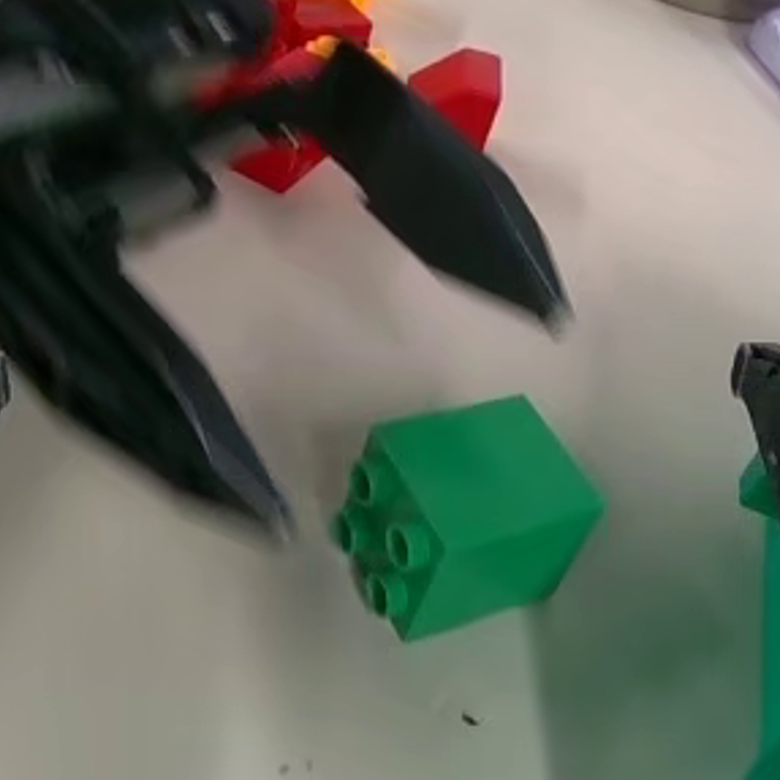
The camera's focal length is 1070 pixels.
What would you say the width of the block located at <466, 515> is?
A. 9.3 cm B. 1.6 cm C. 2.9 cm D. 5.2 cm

D. 5.2 cm

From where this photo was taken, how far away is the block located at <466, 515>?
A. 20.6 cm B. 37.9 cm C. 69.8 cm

A. 20.6 cm

